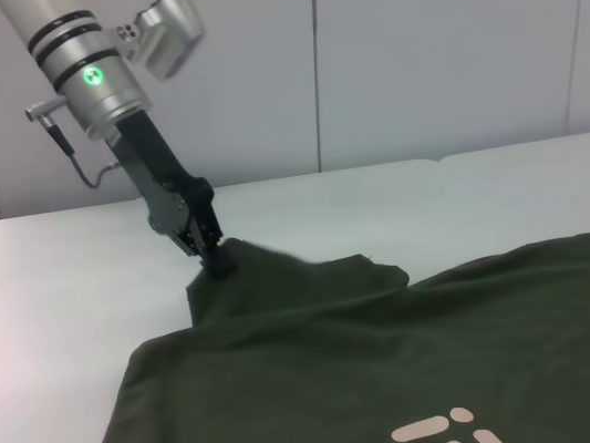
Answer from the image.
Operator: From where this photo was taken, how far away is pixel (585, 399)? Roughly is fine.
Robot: Approx. 0.43 meters.
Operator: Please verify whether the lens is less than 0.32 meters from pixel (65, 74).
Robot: No.
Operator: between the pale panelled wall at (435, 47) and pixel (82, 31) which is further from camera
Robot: The pale panelled wall at (435, 47).
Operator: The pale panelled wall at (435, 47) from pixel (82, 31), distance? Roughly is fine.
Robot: Approx. 0.53 meters.
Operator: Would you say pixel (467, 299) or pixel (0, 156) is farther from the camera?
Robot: Pixel (0, 156).
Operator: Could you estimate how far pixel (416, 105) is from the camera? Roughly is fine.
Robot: Approx. 0.92 meters.
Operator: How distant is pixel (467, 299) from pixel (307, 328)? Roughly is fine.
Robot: Approx. 0.14 meters.
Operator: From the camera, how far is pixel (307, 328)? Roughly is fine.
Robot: Approx. 0.52 meters.
